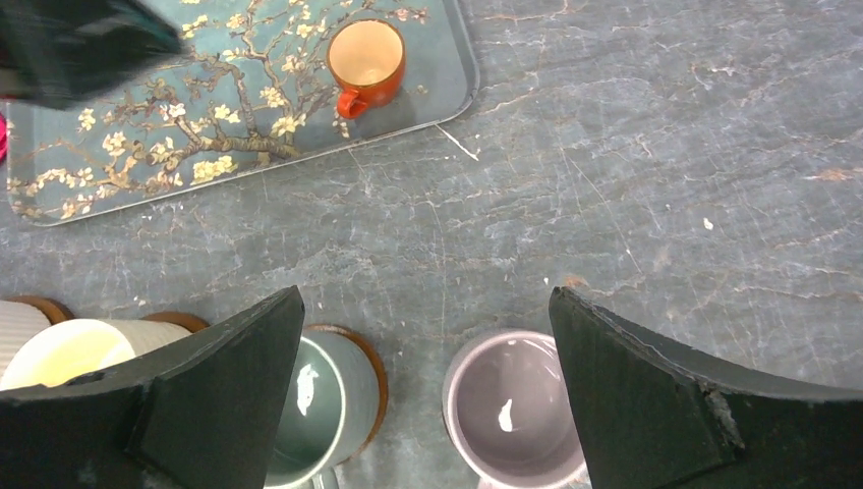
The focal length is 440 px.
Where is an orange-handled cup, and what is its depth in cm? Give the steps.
Position in the image: (366, 46)
Endpoints: (333, 74), (405, 58)
Size in the image = sqrt((405 - 333)^2 + (74 - 58)^2) = 74 px
Physical size: about 5.9 cm
Depth = focal length * physical size / size in the image = 440 * 5.9 / 74 = 35.1 cm
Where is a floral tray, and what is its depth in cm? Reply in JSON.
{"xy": [226, 116], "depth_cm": 41.6}
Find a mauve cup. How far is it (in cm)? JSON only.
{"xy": [508, 415], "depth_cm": 33.4}
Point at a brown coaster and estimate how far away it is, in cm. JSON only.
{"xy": [55, 311], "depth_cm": 37.8}
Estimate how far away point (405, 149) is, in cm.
40.0
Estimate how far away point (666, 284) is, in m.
0.35
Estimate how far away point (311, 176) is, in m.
0.40
